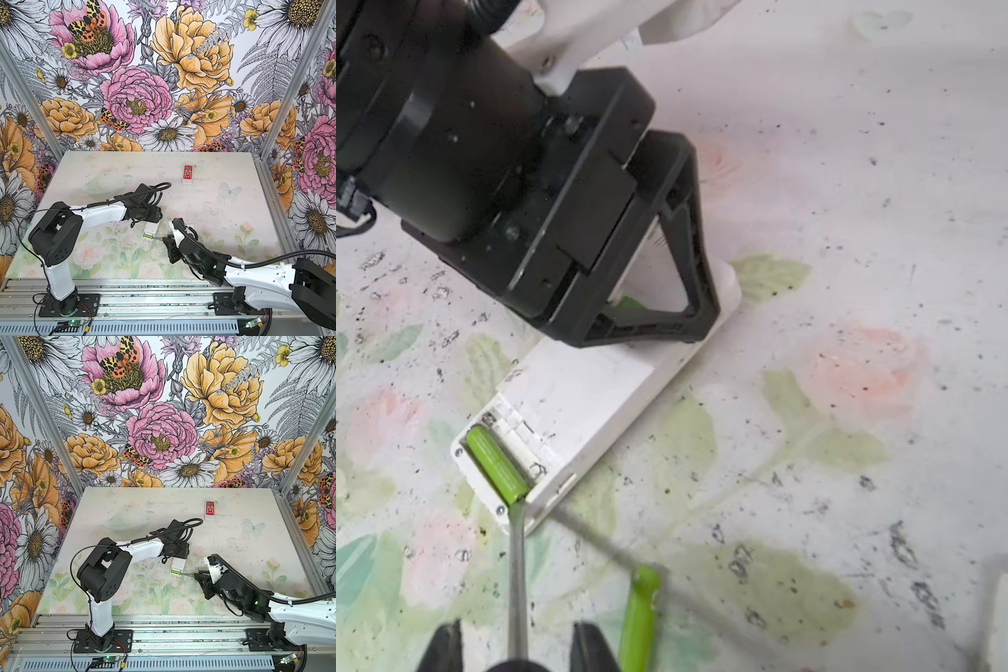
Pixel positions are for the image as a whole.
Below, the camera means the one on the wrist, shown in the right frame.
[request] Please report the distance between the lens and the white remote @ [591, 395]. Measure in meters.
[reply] 0.211 m
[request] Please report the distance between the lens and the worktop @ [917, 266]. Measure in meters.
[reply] 0.278 m
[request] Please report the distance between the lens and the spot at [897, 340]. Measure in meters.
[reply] 0.256 m
